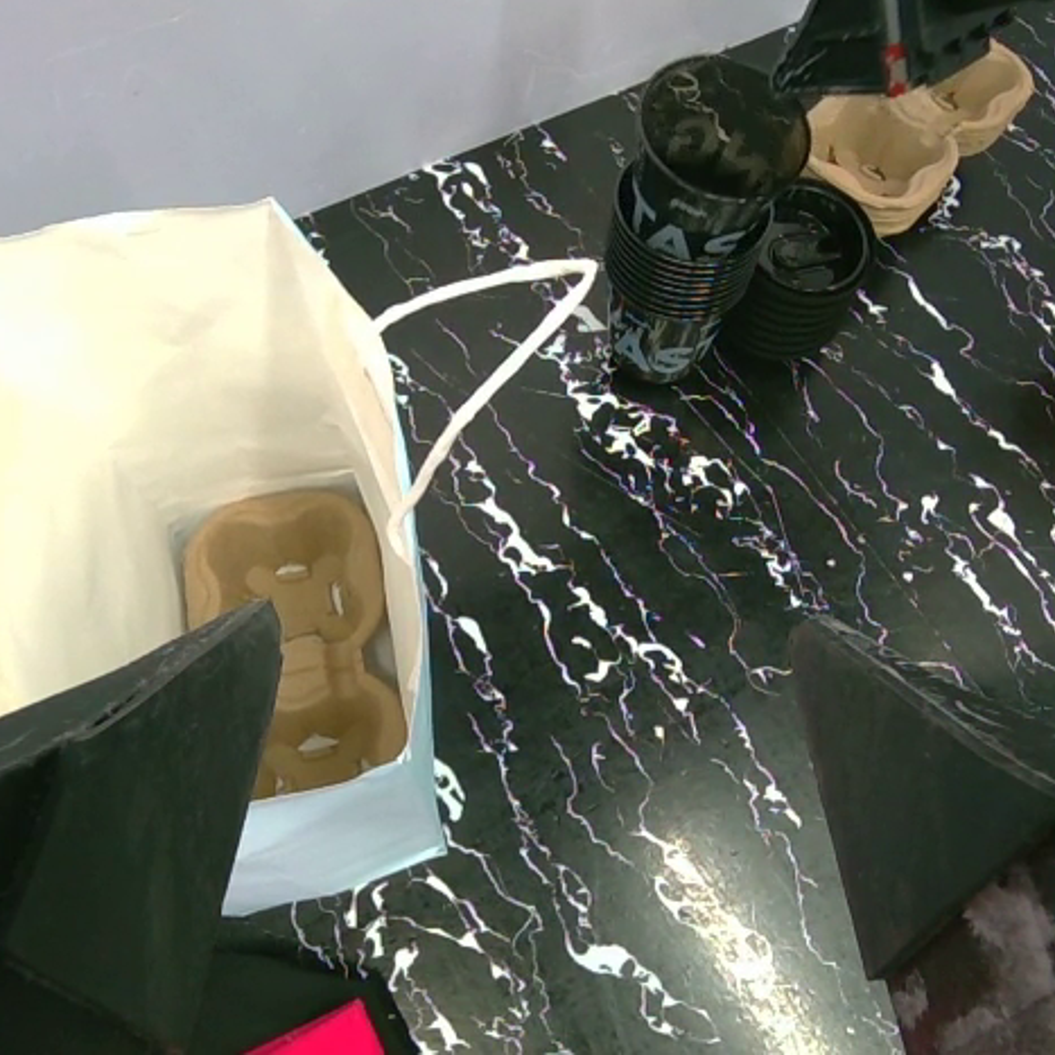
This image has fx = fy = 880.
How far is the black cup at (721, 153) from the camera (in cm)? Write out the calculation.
Physical size ≈ 9.5 cm
Endpoints: (710, 253), (732, 62)
Size in pixels = √((732 - 710)² + (253 - 62)²) = 192 px
Distance = focal length · physical size / size in pixels = 880 · 9.5 / 192 = 43.5 cm
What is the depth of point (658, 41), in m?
0.70
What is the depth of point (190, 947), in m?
0.11
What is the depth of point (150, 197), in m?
0.56
